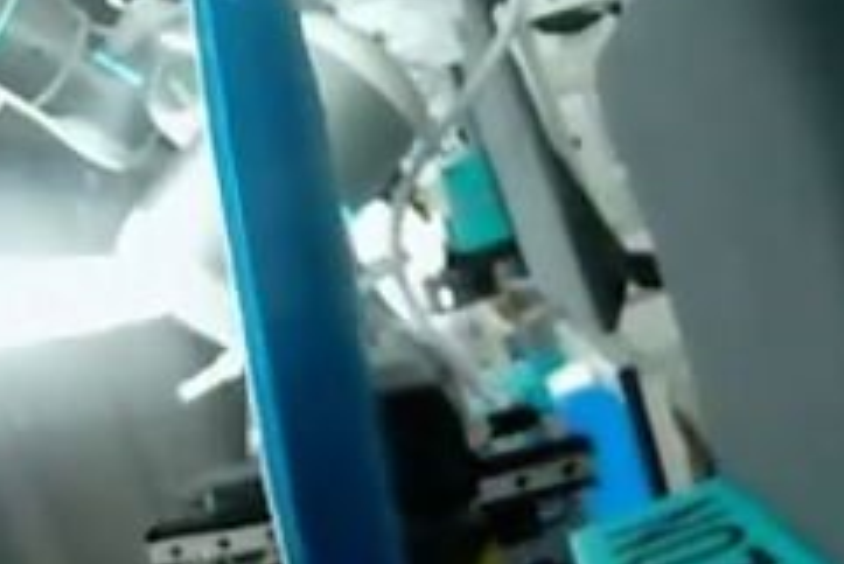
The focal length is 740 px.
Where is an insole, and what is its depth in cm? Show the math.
Pixel: (306, 506)
Opposite edges: (279, 546), (399, 521)
Size in the image = √((399 − 279)² + (546 − 521)²) = 123 px
True size ≈ 1.5 cm
Depth = focal length × true size / size in the image = 740 × 1.5 / 123 = 9.0 cm
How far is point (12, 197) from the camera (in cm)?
312.5
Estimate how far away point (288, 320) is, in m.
0.09
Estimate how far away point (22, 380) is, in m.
3.01
